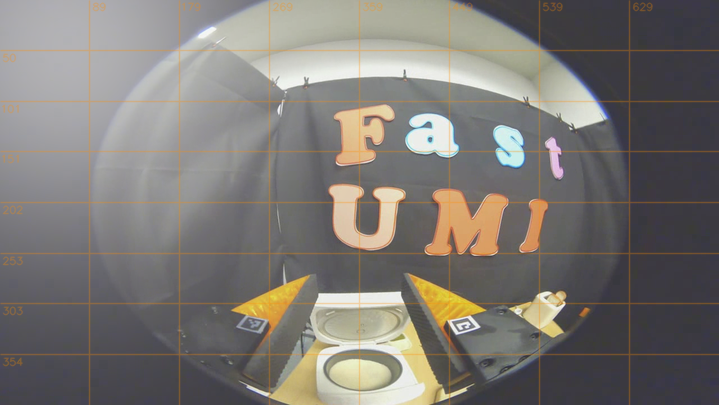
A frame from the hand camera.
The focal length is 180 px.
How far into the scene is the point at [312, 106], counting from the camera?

83.1 centimeters.

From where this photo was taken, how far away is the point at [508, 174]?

62.3 centimeters.

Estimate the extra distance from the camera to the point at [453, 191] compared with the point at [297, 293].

57.7 centimeters.

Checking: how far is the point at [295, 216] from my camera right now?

87.0 centimeters.

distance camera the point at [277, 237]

85.8 centimeters.

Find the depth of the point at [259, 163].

72.1 centimeters.

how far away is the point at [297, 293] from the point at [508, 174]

91.9 centimeters.

